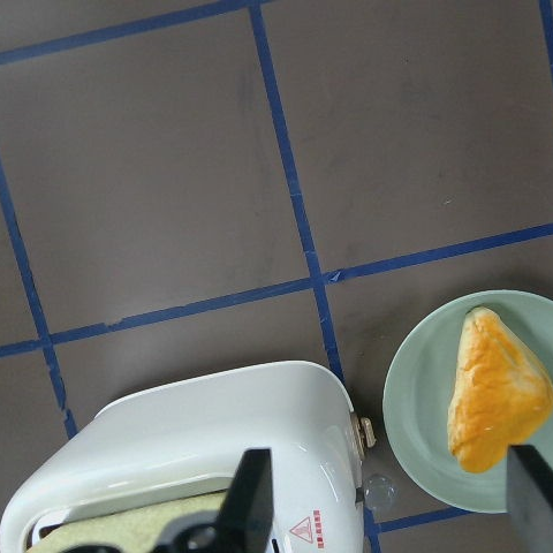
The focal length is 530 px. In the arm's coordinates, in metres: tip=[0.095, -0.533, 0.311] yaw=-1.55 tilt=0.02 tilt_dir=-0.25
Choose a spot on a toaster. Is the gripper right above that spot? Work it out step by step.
Toaster: at (186, 438)
Where the gripper would land: (360, 317)
Error right in the image ≈ -0.114 m
Error up in the image ≈ -0.052 m
Image right, in the arm's axes = (cos(yaw), sin(yaw)) = (cos(-1.55), sin(-1.55)) = (0.021, -1.000)
Image up, in the arm's axes = (-sin(yaw), cos(yaw)) = (1.000, 0.021)
Move = error right × image right + error up × image up = -0.114 × (0.021, -1.000) + (-0.052) × (1.000, 0.021) = (-0.054, 0.113) m
Goal = tip + move = (0.095, -0.533) + (-0.054, 0.113) = (0.041, -0.420) m
Distance to move = √((-0.054)² + 0.113²) = 0.125 m
Lined up (within 0.02 m)? 0.125 ≥ 0.02, so no
